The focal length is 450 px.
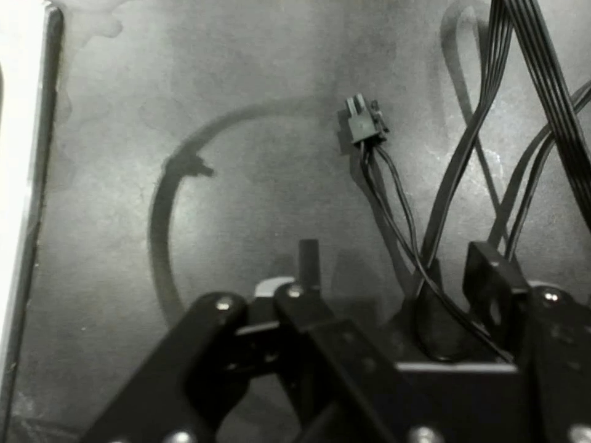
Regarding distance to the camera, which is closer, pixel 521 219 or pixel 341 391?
pixel 341 391

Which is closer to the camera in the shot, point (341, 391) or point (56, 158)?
point (341, 391)

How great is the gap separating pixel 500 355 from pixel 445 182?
7.9 cm

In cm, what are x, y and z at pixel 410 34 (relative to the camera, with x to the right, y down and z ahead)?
(5.3, -8.7, 20.6)

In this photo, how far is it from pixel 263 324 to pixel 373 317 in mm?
95

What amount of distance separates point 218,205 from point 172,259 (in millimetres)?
32

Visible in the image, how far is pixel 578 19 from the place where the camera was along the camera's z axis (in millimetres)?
200

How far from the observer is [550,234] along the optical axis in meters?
0.196

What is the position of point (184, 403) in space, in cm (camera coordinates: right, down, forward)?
(-2.0, 3.4, 8.4)

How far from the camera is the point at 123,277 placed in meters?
0.210

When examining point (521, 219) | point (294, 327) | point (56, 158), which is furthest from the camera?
point (56, 158)

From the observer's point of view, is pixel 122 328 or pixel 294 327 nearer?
pixel 294 327

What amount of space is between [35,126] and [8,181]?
0.028 metres

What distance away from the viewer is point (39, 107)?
21.4cm

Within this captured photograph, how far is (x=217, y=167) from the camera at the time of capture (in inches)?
8.27

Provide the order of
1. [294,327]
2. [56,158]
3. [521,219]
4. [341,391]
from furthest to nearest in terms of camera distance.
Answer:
[56,158] > [521,219] > [294,327] > [341,391]

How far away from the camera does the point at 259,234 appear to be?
20.7 centimetres

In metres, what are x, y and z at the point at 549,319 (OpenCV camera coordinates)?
(0.060, 0.023, 0.105)

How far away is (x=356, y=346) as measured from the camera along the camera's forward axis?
0.307 ft

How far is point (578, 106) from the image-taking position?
19.2 cm

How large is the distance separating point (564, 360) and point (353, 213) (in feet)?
0.403

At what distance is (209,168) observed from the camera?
0.210 metres

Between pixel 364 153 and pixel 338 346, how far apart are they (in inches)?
4.87
